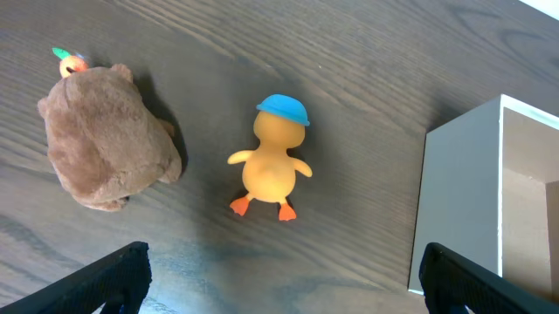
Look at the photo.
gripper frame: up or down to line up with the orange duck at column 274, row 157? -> It's down.
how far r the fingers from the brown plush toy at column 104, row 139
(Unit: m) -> The gap is 0.160 metres.
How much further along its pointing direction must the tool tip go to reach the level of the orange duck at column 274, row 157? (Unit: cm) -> Around 16.0 centimetres to go.
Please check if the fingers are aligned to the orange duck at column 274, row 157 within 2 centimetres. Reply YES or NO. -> NO
